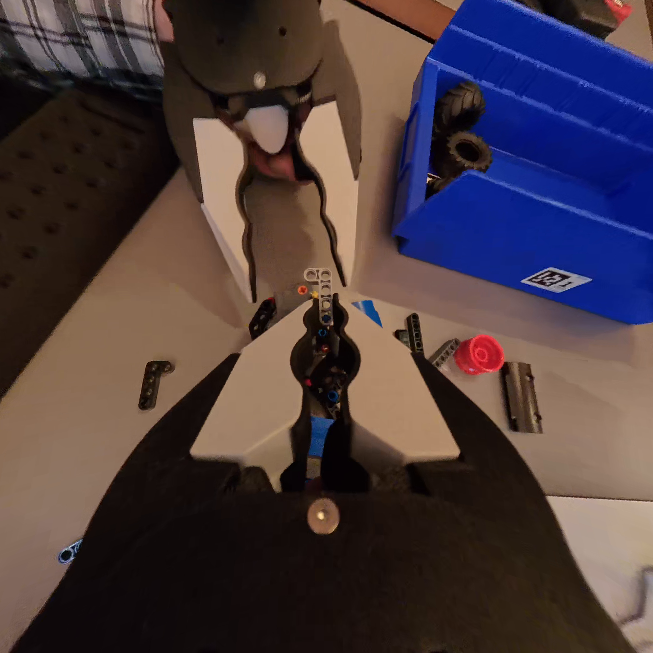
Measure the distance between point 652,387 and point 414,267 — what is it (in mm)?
258

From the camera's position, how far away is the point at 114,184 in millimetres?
201

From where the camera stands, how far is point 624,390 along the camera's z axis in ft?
0.84

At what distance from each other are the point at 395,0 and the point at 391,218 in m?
0.33

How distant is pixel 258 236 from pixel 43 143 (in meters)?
0.16

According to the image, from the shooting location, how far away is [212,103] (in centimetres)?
14.7

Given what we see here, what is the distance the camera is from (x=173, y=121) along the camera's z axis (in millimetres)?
143

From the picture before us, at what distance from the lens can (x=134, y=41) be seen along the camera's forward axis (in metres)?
0.19

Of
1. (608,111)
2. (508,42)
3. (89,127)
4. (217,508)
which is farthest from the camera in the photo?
(608,111)

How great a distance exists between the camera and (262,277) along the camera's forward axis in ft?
0.73

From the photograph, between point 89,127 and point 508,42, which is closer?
point 89,127

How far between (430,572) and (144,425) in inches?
7.41

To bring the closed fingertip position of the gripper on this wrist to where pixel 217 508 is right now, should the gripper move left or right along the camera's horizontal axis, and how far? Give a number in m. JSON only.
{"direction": "left", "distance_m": 0.020}

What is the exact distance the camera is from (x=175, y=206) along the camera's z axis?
22.5cm

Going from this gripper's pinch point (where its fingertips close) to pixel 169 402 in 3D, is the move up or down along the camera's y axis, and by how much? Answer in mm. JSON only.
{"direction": "down", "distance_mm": 65}

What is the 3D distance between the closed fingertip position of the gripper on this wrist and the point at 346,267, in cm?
3.8

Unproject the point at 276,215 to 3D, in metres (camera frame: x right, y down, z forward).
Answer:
(-0.044, -0.098, 0.242)

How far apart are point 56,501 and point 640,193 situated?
583mm

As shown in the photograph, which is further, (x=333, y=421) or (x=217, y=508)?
(x=333, y=421)

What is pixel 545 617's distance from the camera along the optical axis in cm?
3.9

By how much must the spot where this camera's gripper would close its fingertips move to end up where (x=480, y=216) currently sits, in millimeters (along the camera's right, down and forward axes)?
(103, -59, 32)

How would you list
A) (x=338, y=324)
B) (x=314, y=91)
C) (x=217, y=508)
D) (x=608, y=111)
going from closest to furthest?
(x=217, y=508) < (x=338, y=324) < (x=314, y=91) < (x=608, y=111)

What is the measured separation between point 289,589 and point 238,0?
0.22m

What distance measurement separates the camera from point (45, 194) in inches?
7.35

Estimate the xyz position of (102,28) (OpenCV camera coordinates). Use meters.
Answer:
(-0.150, -0.200, 0.184)

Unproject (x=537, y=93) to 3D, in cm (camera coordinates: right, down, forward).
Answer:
(21.1, -23.3, 27.3)

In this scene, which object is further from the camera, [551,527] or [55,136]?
[55,136]
